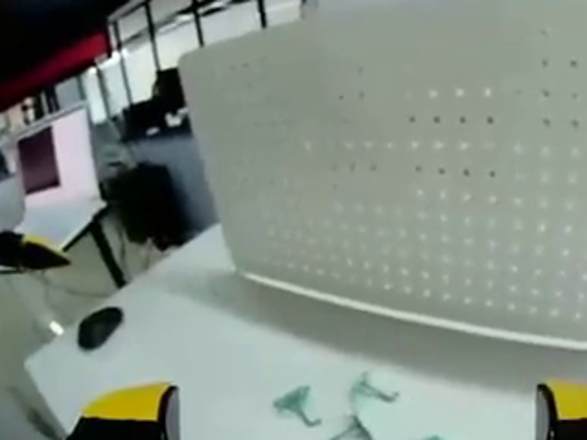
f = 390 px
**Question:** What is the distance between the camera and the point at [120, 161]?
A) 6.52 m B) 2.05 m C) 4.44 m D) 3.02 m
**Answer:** D)

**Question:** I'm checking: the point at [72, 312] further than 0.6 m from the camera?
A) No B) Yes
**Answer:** B)

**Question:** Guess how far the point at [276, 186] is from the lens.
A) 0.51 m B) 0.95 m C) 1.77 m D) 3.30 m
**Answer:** A)

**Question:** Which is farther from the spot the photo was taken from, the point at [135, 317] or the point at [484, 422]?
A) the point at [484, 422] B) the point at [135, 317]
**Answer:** B)

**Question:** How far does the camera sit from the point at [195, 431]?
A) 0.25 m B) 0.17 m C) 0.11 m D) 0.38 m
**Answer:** D)

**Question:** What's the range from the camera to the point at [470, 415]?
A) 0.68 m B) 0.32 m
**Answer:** B)

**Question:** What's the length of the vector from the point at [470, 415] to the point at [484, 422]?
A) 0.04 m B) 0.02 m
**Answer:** B)

